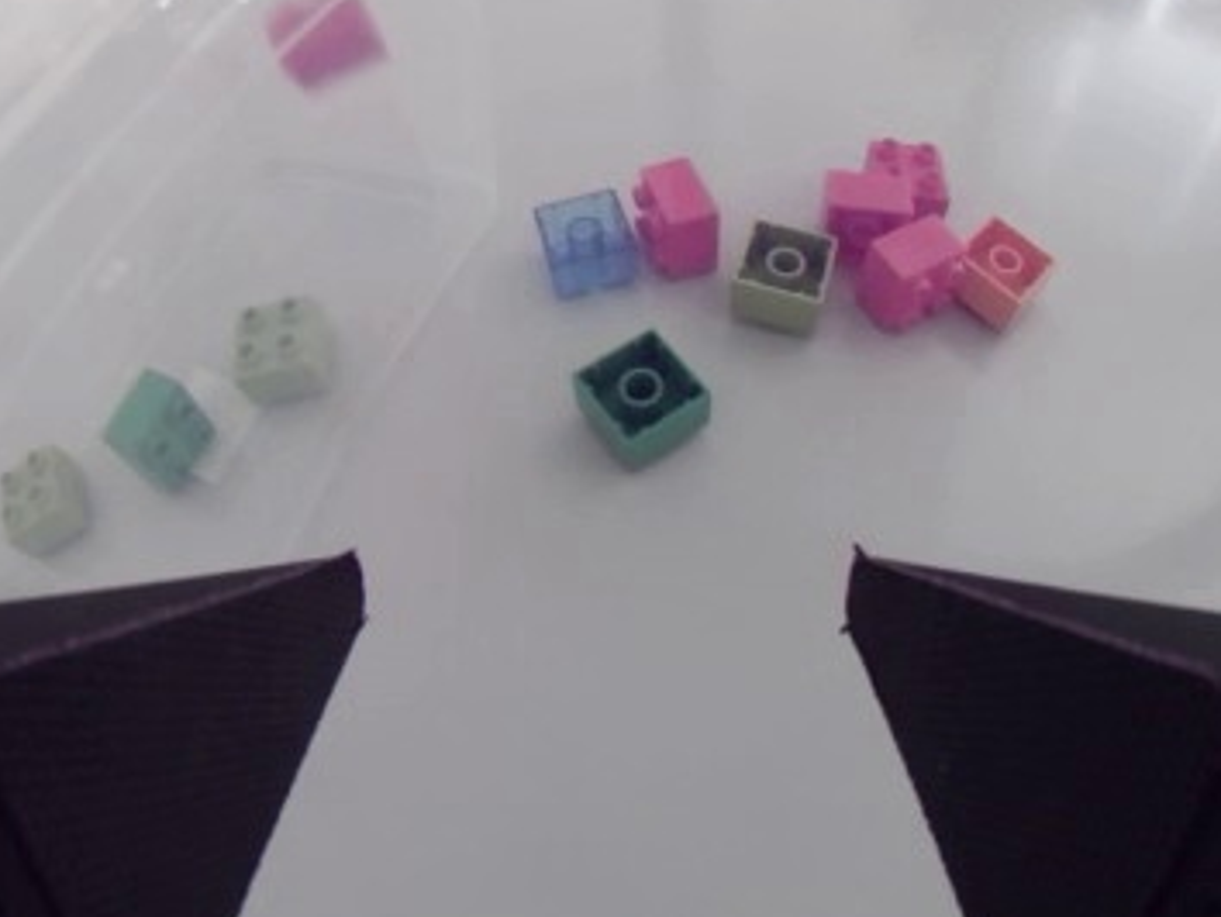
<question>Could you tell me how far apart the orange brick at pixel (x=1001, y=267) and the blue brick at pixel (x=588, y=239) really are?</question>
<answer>~0.156 m</answer>
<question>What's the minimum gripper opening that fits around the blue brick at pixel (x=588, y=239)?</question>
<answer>~0.033 m</answer>
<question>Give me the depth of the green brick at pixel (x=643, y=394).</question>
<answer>~0.248 m</answer>
